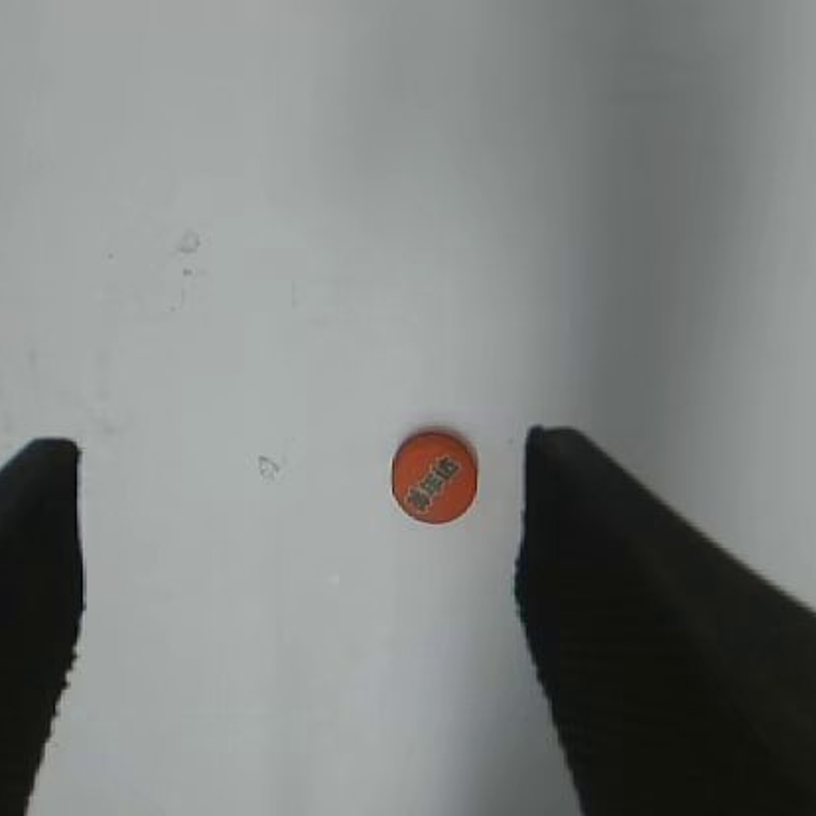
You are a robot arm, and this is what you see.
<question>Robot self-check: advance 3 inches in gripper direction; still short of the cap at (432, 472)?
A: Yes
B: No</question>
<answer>A</answer>
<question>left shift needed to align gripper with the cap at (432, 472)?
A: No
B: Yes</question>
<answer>A</answer>
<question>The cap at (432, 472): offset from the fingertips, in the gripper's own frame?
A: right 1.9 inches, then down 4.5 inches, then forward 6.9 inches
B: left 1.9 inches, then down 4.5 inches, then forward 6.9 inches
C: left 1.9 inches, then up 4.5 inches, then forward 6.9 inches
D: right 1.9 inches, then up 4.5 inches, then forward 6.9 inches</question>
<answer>A</answer>
